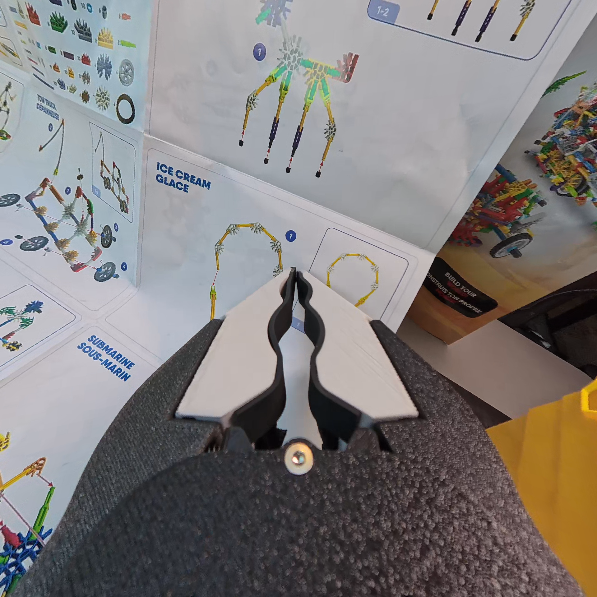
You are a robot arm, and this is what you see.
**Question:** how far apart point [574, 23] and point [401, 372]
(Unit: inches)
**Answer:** 5.6

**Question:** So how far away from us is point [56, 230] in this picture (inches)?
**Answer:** 8.1

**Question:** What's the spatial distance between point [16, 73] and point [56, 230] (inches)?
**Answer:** 6.1

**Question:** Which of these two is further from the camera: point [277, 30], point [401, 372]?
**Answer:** point [277, 30]

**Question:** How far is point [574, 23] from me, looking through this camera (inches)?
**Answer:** 3.6

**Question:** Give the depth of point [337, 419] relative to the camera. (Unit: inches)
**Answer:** 2.7

